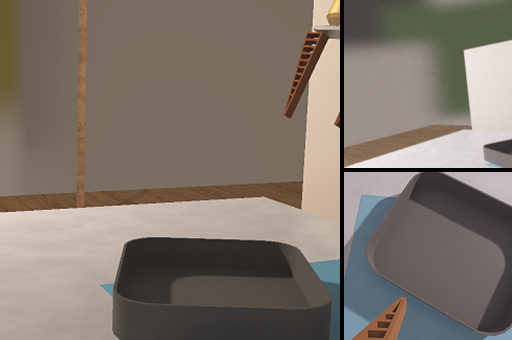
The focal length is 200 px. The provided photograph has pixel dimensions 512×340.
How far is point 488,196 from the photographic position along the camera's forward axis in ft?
1.16

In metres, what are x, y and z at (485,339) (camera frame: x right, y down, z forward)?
(0.093, 0.136, 0.326)

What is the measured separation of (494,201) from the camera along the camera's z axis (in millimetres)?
354

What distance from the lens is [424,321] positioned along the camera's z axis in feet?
1.09

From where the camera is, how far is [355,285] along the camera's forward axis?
0.35 metres

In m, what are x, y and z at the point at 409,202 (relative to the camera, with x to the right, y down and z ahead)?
(-0.036, -0.104, 0.390)

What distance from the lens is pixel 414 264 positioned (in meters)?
0.36

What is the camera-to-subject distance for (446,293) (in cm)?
34.3

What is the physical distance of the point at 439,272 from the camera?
0.35 metres

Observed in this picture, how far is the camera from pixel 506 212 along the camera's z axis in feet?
1.20

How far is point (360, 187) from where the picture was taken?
1.324ft
